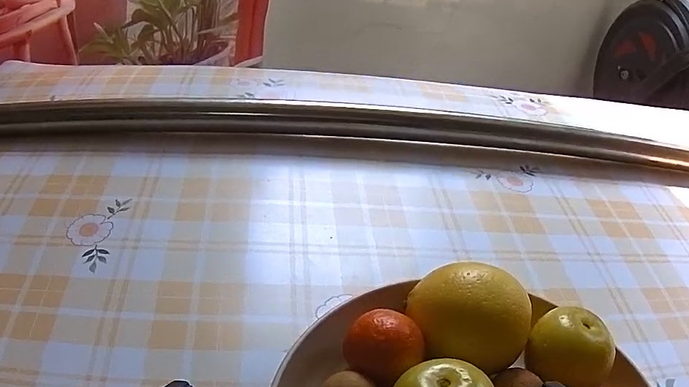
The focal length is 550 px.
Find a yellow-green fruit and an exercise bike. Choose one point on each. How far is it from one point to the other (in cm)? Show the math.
Yellow-green fruit: at (473, 313), depth ~ 24.9 cm
Exercise bike: at (668, 52), depth ~ 115.5 cm
Gap across the image ~ 89.8 cm
Depth gap = 115.5 - 24.9 = 90.6 cm
Distance = sqrt(gap across the image**2 + depth gap**2) = sqrt(89.8**2 + 90.6**2) = 127.6 cm
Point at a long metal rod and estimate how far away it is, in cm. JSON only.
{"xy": [159, 115], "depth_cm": 40.1}
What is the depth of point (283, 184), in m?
0.384
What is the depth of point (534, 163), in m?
0.461
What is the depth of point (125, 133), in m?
0.402
